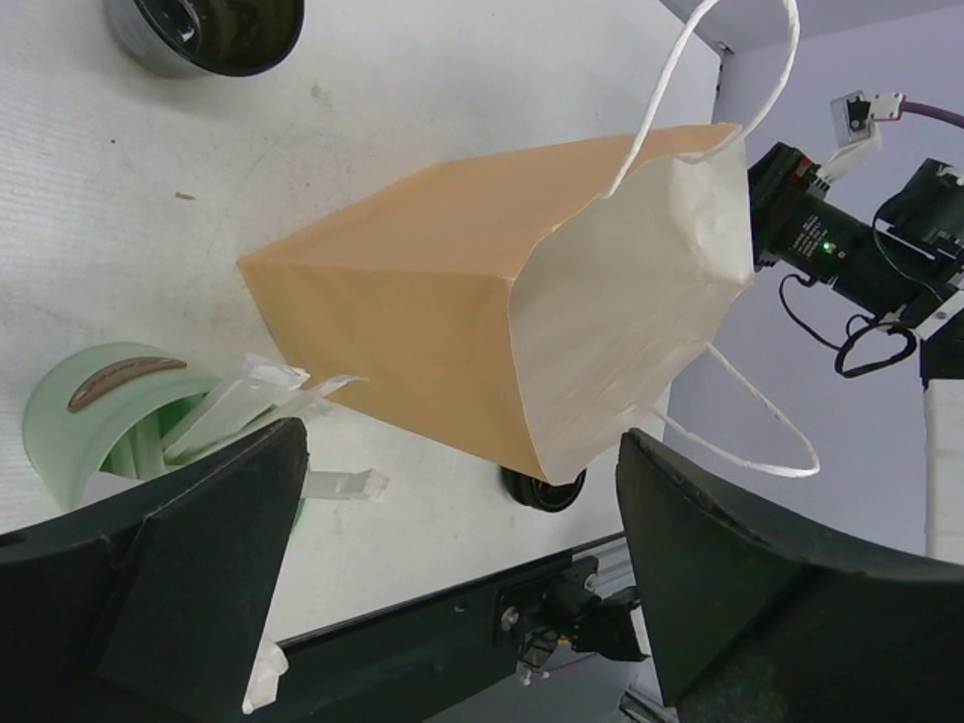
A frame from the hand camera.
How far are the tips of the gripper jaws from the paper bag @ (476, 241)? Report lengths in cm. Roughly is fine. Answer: 15
